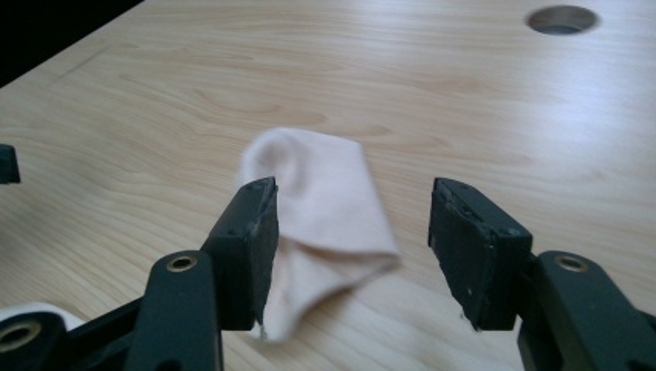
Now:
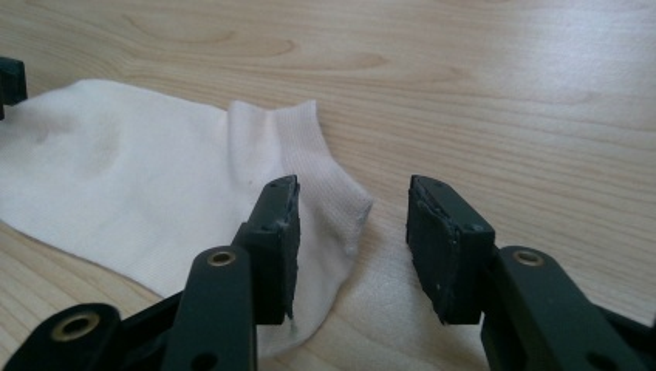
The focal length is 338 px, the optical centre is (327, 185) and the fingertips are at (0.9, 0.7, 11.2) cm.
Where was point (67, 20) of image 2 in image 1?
[153, 92]
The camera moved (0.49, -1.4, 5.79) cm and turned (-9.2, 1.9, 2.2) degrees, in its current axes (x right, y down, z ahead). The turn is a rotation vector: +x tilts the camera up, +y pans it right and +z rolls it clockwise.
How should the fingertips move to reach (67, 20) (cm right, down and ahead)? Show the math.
In image 1: (153, 92)
Lens distortion: small
Without the rotation = (153, 92) rotated by (9.2, -1.9, -2.2) degrees = (123, 36)
Shift in x = 123 − 67 = 56 px
Pixels from centre = 123 − 327 = -204 px
Depth = (focal length × move right − pixels from centre × move ahead) / shift = (338 × 0.49 − (-204) × 5.79) / 56 = (165.62 − (-1181.16)) / 56 = 1346.78 / 56 = 24.0 cm
Right of the camera ≈ -18.7 cm
Down from the camera ≈ -11.9 cm
From the fingertips = (right, down, depth) − fingertips = (-18.7, -11.9, 24.0) − (0.9, 0.7, 11.2) = (-19.6, -12.6, 12.8) cm
Is that point where the fingertips would close? no
